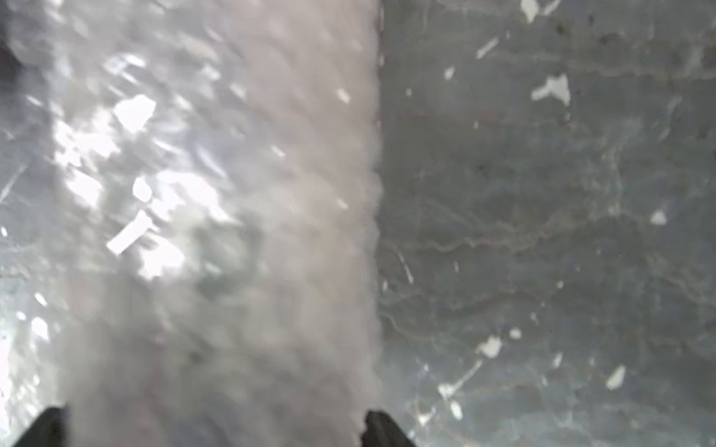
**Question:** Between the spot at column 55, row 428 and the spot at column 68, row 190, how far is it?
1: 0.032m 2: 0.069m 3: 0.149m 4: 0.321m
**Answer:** 2

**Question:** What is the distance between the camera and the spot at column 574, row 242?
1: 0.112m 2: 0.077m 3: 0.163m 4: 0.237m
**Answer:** 3

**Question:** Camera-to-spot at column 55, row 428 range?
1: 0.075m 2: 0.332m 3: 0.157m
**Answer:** 1

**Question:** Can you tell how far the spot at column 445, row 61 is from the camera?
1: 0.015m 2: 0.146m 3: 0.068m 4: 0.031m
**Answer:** 2

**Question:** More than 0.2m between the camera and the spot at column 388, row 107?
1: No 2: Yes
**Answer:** 1

